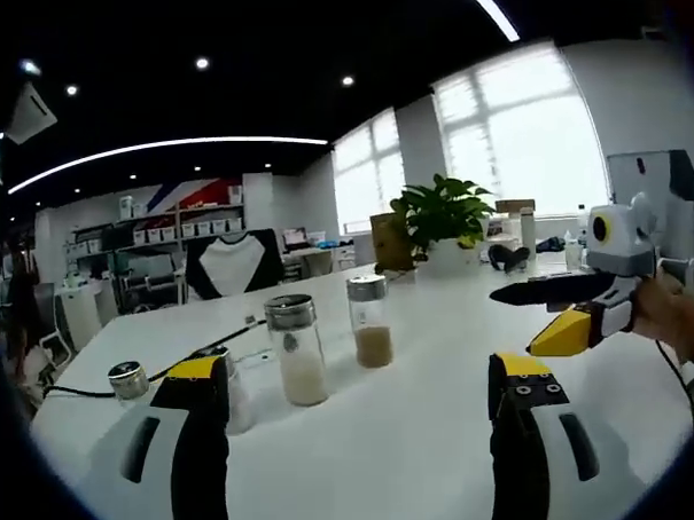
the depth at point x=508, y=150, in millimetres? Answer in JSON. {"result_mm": 1764}
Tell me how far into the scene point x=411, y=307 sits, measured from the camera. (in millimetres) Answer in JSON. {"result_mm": 537}
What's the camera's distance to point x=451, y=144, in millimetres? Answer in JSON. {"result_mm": 2289}
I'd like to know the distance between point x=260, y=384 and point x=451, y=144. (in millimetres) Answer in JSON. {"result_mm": 2786}
